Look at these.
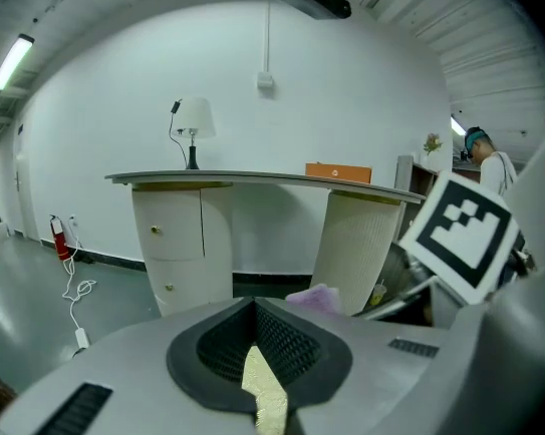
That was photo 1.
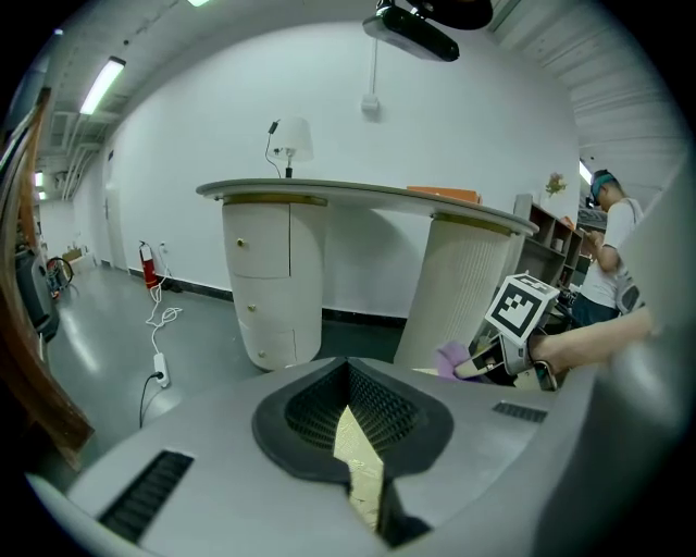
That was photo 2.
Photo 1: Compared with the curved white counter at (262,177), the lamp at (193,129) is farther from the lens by 21.8cm.
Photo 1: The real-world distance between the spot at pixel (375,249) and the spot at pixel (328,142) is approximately 69.1cm.
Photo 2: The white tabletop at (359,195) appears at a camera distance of 35.6cm.
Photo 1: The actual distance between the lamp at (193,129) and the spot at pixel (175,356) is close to 76.6cm.
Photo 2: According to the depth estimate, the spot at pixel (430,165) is 73.5cm from the camera.
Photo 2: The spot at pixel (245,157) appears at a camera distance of 77.5cm.
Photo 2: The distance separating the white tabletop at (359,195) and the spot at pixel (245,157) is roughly 94.3cm.
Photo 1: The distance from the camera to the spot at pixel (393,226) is 47.5cm.
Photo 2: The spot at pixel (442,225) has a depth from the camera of 45.4cm.
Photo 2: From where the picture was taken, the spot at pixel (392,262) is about 93.3cm away.
